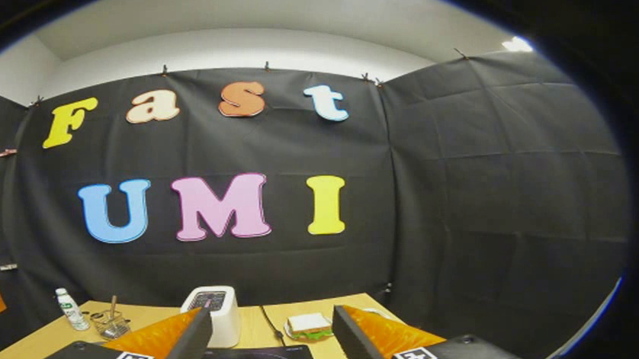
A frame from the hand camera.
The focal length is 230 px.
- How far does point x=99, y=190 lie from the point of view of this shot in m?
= 0.617
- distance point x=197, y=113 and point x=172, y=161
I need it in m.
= 0.246
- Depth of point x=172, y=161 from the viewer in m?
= 0.755
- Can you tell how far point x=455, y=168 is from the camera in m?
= 0.802
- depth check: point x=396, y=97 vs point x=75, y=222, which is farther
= point x=396, y=97
